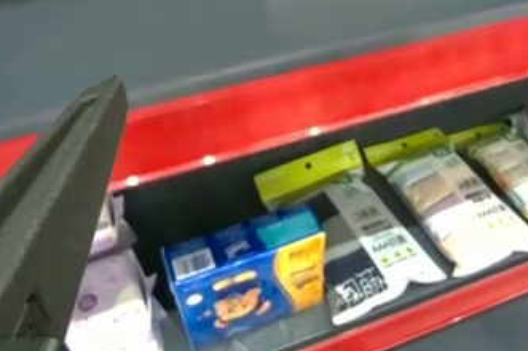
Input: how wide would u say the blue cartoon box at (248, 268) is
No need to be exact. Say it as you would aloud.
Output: One hundred fifty-seven millimetres.
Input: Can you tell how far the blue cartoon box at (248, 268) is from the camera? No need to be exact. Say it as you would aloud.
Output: Five hundred twenty-one millimetres.
